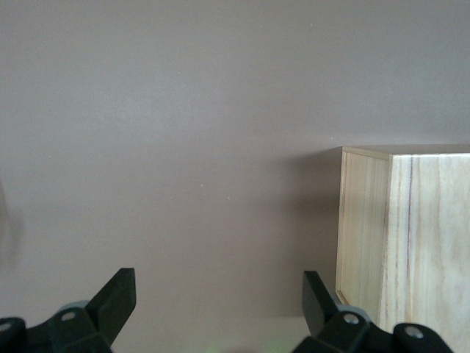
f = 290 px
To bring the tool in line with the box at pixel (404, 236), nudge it right.
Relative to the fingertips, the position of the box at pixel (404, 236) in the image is higher.
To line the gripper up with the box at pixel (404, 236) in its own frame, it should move 10.4 in right and 1.9 in down.
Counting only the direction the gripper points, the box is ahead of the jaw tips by 10.3 in.
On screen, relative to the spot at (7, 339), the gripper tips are higher.
